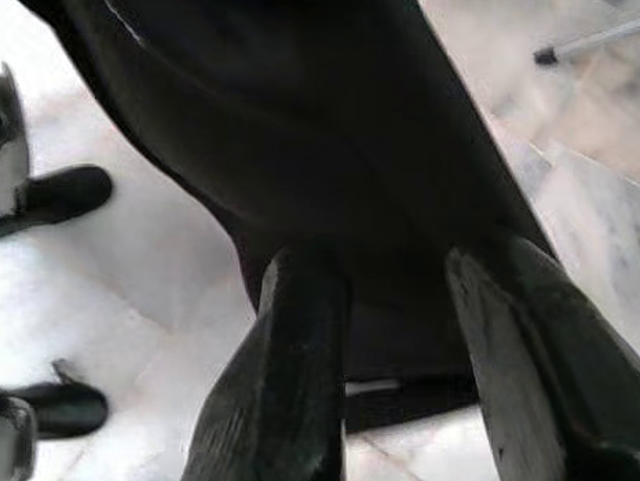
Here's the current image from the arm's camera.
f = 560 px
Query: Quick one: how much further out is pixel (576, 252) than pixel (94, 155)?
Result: approx. 12.8 centimetres
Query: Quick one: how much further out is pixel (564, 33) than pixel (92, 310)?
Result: approx. 25.3 centimetres
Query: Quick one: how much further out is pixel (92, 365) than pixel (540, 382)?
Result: approx. 67.8 centimetres
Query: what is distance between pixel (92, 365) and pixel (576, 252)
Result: approx. 77.0 centimetres
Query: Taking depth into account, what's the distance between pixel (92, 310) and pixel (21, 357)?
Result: approx. 10.6 centimetres
